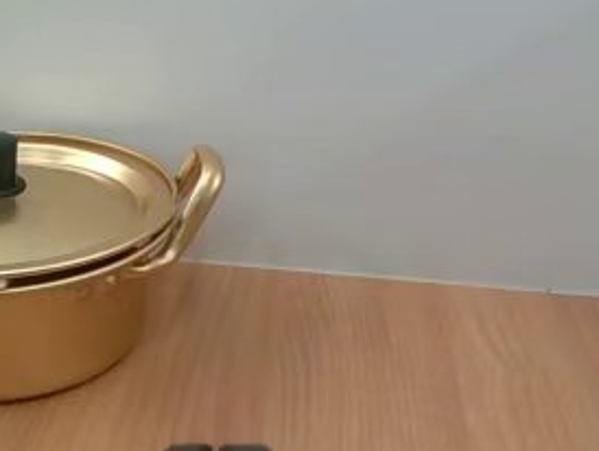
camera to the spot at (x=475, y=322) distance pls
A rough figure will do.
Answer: 47 cm
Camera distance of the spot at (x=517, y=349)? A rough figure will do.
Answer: 44 cm
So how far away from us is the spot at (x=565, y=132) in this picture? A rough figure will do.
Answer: 46 cm
